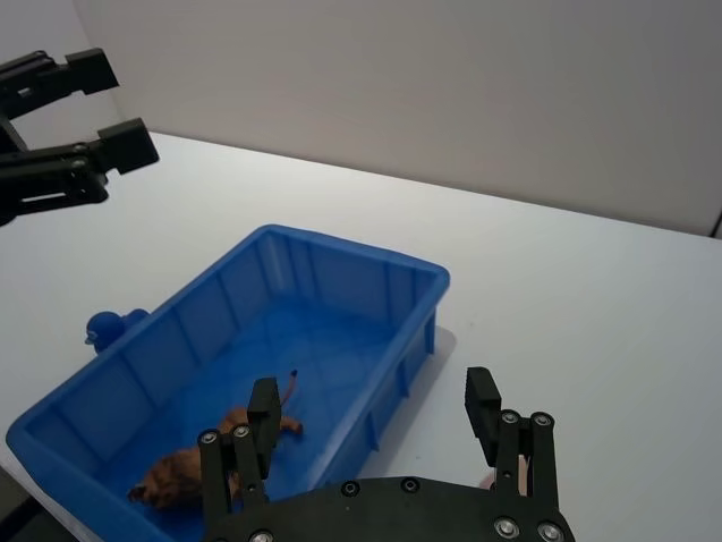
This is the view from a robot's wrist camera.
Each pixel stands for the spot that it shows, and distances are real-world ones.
Q: Length of the straight line joining the spot at pixel (417, 143) and the spot at pixel (468, 246)? Tell me briefly.
A: I get 6.7 in.
Q: need distance the spot at pixel (160, 404) to the spot at pixel (120, 54)
Tell me briefly.
A: approx 26.1 in
Q: whats closer to the camera the spot at pixel (160, 404) or the spot at pixel (468, 246)
Tell me briefly.
A: The spot at pixel (160, 404) is nearer the lens.
Q: What's the depth to the spot at pixel (591, 405)? Tell me briefly.
A: It's about 12.2 in away.
Q: quick q: the spot at pixel (542, 133) farther from cam than the spot at pixel (27, 373)? True or false?
A: true
Q: How far from the camera would you say the spot at pixel (120, 54) is? Tell me briefly.
A: That's 29.0 in.
